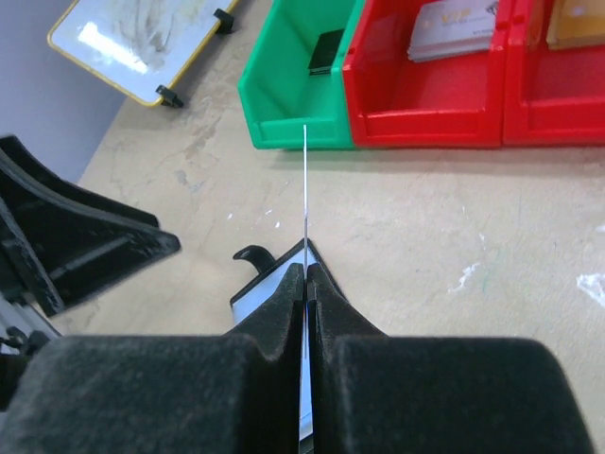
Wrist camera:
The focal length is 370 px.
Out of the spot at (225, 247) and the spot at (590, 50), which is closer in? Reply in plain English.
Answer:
Weighing the spot at (225, 247) against the spot at (590, 50) for camera distance, the nearer is the spot at (590, 50).
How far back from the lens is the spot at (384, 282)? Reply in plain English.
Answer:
From the viewpoint of this photo, the spot at (384, 282) is 29.9 centimeters away.
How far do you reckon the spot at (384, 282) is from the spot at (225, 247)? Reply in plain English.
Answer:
As the crow flies, the spot at (384, 282) to the spot at (225, 247) is 18.7 centimeters.
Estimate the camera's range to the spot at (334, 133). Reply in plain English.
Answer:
Along the camera's viewing axis, the spot at (334, 133) is 33.7 centimeters out.
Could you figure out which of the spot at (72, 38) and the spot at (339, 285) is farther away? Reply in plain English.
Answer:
Of the pair the spot at (72, 38) and the spot at (339, 285), the one farther out is the spot at (72, 38).
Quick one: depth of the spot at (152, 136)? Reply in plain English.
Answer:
Relative to the camera, the spot at (152, 136) sits at a depth of 58.2 centimeters.
